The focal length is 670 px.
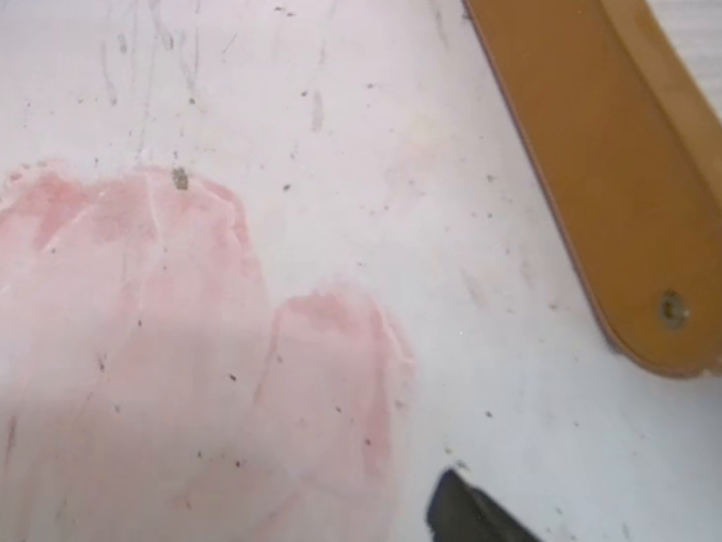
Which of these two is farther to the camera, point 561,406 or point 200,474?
point 561,406

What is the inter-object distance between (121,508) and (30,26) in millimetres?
128

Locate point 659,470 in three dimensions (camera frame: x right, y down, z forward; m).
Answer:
(0.054, 0.035, 0.172)

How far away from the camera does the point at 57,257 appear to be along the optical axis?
0.493 ft

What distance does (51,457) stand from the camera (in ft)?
0.44

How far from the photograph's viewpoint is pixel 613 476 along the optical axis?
0.554 feet

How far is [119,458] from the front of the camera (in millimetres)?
138

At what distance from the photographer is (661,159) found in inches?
6.26

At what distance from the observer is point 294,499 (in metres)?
0.15

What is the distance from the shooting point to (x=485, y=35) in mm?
208

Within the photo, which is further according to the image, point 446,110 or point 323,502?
point 446,110

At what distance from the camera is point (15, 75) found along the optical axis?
167 millimetres

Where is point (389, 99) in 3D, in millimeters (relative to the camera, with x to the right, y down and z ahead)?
(7, -44, 195)

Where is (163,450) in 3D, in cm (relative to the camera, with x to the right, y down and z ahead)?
(-4.1, 3.6, 14.2)

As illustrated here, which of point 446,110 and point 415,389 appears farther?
point 446,110

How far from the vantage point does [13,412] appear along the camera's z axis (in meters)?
0.13

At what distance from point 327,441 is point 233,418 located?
20 millimetres

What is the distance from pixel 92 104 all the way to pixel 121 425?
0.08 metres

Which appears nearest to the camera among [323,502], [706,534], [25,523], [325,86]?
[25,523]

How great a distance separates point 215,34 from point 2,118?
6.8 cm

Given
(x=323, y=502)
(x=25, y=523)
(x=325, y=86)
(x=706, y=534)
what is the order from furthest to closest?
(x=325, y=86), (x=706, y=534), (x=323, y=502), (x=25, y=523)

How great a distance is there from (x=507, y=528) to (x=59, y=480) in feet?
0.28

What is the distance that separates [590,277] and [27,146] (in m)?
0.14
